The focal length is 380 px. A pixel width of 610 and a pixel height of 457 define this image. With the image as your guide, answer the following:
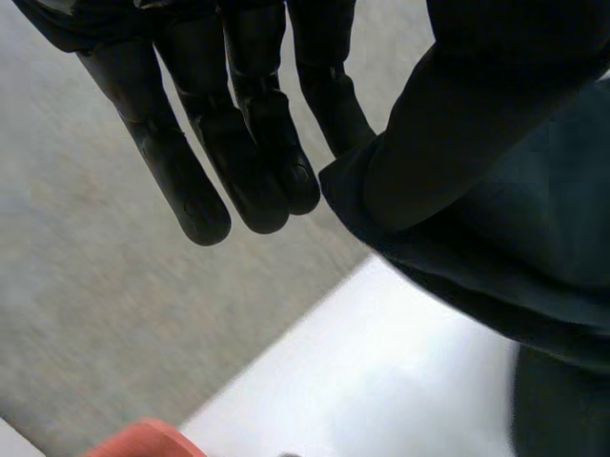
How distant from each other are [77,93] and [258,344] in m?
0.510

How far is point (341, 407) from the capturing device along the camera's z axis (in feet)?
1.309

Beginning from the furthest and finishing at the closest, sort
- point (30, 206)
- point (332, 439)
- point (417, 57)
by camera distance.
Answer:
point (417, 57)
point (30, 206)
point (332, 439)

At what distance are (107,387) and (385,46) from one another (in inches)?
30.87

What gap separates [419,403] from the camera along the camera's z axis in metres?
0.334

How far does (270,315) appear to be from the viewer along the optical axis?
67.9 cm

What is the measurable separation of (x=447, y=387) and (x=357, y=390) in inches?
4.28

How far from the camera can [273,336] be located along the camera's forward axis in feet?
2.236

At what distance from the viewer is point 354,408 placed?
0.385 metres

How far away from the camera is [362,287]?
62.6 cm

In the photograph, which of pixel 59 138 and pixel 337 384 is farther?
pixel 59 138

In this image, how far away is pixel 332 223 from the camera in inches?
27.59

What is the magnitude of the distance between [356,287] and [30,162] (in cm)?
55.5

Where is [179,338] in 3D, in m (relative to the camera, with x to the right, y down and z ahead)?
(-0.217, 0.184, 0.640)

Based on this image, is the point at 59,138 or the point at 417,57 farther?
the point at 417,57

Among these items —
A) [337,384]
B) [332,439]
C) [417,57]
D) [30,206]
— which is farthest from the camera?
[417,57]

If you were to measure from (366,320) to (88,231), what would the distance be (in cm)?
45.7

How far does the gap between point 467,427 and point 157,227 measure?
1.725 ft

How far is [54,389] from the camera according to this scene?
59.5 centimetres

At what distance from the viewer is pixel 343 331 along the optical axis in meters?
0.537

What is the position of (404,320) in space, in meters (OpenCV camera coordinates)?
(0.121, 0.109, 0.460)

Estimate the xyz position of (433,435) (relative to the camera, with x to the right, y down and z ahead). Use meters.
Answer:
(0.102, 0.164, 0.298)

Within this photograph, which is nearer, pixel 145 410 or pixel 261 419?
pixel 261 419
